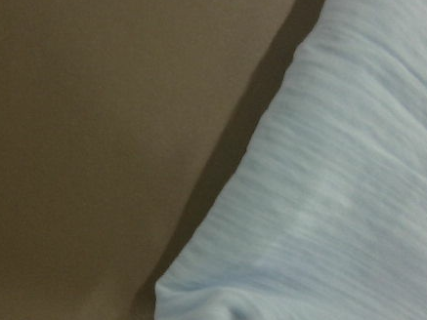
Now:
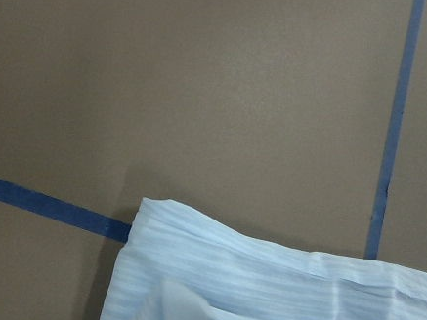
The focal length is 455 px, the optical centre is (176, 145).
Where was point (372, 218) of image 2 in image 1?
out of view
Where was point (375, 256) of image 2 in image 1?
out of view
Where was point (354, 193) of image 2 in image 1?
out of view
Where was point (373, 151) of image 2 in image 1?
out of view
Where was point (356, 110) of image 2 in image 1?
out of view
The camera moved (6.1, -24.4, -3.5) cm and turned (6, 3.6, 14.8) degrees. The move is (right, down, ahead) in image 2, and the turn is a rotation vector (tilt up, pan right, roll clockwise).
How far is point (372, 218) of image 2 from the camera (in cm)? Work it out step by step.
Same point in image 1: out of view, so can't triangulate
Depth by eye ≈ 28.9 cm
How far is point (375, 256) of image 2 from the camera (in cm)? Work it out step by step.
Same point in image 1: out of view, so can't triangulate
Depth by eye ≈ 28.5 cm
